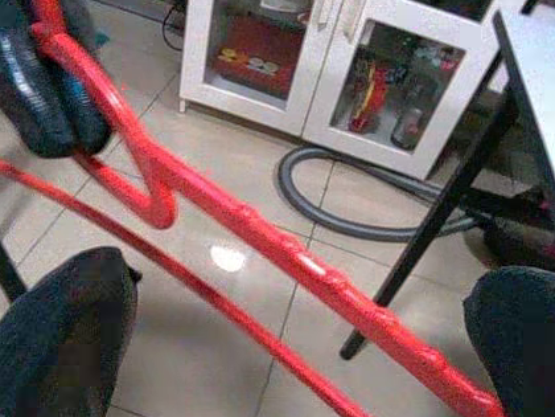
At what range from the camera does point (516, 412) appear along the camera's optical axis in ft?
0.273

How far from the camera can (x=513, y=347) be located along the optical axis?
0.283 feet

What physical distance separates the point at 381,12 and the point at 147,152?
3.896 feet

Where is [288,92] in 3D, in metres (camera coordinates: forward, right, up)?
(1.428, 0.029, 0.307)

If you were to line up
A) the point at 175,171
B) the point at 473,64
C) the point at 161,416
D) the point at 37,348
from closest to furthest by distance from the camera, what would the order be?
the point at 37,348 < the point at 175,171 < the point at 161,416 < the point at 473,64

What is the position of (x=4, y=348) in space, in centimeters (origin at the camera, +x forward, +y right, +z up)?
(6.5, -3.4, -1.7)

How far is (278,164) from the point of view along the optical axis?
1410mm

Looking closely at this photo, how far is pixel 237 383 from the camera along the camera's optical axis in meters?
0.938

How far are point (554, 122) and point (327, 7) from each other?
836 mm

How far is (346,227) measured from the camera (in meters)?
1.255

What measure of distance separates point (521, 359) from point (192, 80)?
141.1cm

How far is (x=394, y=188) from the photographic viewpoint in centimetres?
142.7

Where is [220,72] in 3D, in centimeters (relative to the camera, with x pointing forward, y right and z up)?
(145.7, -15.7, 36.8)

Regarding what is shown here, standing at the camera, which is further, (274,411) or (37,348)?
(274,411)

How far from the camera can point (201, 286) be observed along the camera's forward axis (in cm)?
16.8

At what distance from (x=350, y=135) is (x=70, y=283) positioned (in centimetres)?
134.8

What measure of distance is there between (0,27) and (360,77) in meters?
1.279

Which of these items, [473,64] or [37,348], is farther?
[473,64]

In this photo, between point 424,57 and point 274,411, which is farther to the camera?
point 424,57

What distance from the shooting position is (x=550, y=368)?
0.252 feet

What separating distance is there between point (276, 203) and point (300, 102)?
0.899 feet

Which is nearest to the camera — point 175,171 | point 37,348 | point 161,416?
point 37,348

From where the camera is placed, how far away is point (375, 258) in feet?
4.061
